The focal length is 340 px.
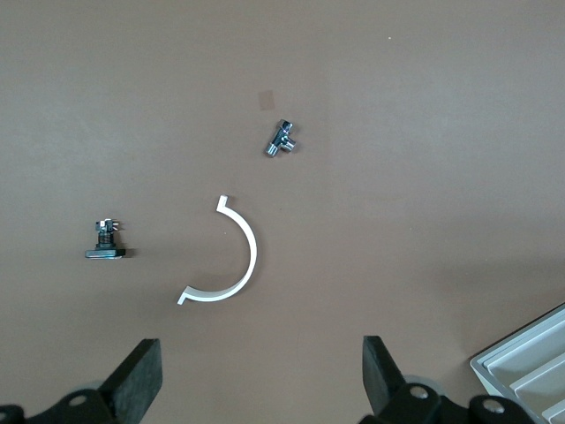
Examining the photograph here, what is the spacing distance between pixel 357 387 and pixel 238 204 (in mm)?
381

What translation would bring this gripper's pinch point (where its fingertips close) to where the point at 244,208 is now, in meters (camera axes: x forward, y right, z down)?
(0.395, -0.055, -0.074)

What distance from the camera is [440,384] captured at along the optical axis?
0.598 m

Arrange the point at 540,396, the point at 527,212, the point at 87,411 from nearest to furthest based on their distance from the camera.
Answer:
the point at 87,411 < the point at 540,396 < the point at 527,212

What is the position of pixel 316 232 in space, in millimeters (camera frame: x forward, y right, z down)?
(565, 51, 28)

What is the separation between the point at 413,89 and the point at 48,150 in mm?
593

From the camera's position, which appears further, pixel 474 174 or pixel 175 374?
pixel 175 374

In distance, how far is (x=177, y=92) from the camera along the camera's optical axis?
21.14 inches

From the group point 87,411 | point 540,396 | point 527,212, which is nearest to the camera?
point 87,411

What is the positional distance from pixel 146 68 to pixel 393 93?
391 mm

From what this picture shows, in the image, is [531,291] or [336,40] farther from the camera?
[531,291]

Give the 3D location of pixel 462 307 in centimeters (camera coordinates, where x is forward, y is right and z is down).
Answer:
(58.1, 30.3, 15.7)

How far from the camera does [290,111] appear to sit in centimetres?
54.1

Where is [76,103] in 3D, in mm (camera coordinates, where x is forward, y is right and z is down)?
(538, -331, -178)

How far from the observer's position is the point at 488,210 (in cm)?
56.2

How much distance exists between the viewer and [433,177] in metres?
0.555

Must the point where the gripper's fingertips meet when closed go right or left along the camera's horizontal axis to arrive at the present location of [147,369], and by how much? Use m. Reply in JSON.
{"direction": "left", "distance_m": 0.045}

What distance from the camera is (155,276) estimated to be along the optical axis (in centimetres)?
57.1

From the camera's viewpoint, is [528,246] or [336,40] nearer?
[336,40]

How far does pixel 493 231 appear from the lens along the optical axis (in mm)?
566

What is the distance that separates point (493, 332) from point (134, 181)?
0.659m

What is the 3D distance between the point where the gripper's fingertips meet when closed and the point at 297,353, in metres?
0.461

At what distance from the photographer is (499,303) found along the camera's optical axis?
58.1 centimetres

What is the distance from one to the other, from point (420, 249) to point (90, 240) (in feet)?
1.801

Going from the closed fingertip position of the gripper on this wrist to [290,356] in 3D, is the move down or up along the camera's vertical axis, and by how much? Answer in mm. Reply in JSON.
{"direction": "down", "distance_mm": 181}

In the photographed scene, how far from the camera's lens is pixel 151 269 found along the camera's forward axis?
570 millimetres

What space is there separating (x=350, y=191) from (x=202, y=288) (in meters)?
0.293
